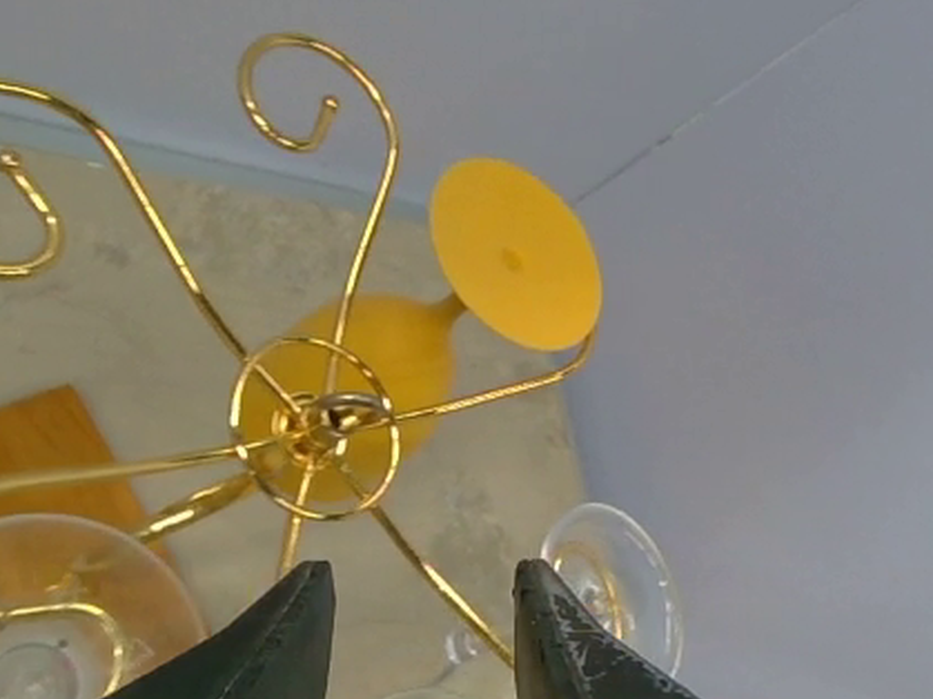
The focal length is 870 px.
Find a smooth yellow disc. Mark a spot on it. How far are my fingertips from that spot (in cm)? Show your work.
Where the fingertips would meet: at (424, 578), depth: about 14.8 cm
Smooth yellow disc: at (513, 245), depth: about 30.4 cm
Forward = object depth - fingertip depth = 30.4 - 14.8 = 15.6 cm
Right of the fingertips: about 2.3 cm
Down from the fingertips: about -9.0 cm
Distance = sqrt(forward^2 + right^2 + down^2) = sqrt(15.6^2 + 2.3^2 + (-9.0)^2) = 18.2 cm
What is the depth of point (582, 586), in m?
0.290
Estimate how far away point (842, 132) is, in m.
0.663
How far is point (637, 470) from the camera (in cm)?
80.7
